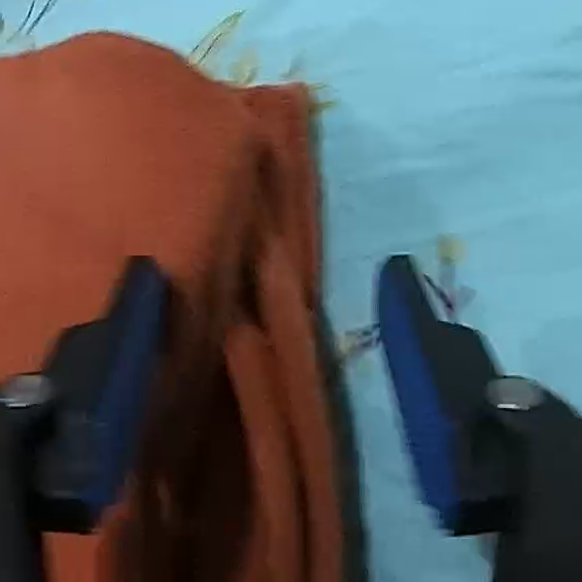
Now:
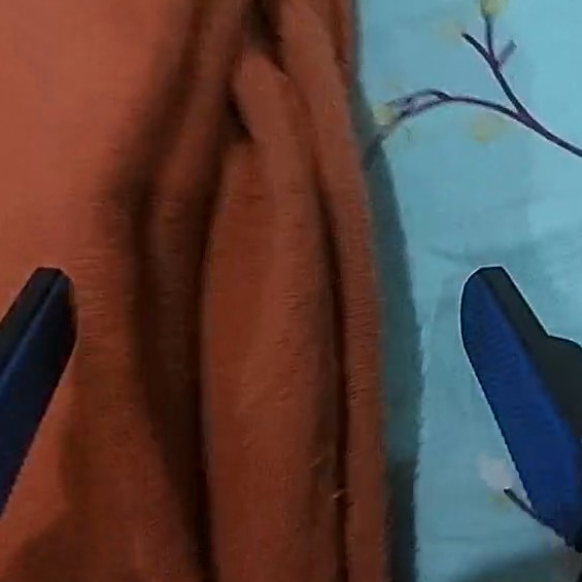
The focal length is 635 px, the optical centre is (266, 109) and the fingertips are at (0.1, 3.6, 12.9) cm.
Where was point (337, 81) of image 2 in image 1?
[304, 313]
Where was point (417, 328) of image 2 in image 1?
[369, 546]
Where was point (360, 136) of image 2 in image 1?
[323, 361]
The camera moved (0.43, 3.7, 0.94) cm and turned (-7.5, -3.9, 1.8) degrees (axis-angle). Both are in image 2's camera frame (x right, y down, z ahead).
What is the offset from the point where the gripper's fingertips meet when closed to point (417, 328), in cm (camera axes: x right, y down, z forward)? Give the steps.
Same point in image 1: (369, 546)
Lens distortion: too large to triangulate
Estimated depth: about 12.1 cm
Right of the camera: about 3.1 cm
Down from the camera: about 4.4 cm
Offset = (right, down, depth) - fingertips = (3.1, 4.4, 12.1) - (0.1, 3.6, 12.9) = (3.0, 0.8, -0.8) cm
If I closed now, would that point be between the fingertips? maybe
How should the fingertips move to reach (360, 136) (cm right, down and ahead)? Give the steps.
Same point in image 1: (323, 361)
Lens distortion: too large to triangulate
Estimated depth: about 14.9 cm
Right of the camera = (x - centre x) * depth / focal length = (360 - 266) * 14.9 / 635 = 2.2 cm
Down from the camera = (y - centre y) * depth / focal length = (136 - 109) * 14.9 / 635 = 0.6 cm
Offset = (right, down, depth) - fingertips = (2.2, 0.6, 14.9) - (0.1, 3.6, 12.9) = (2.1, -3.0, 2.0) cm
If I closed now, would that point be between the fingertips? no
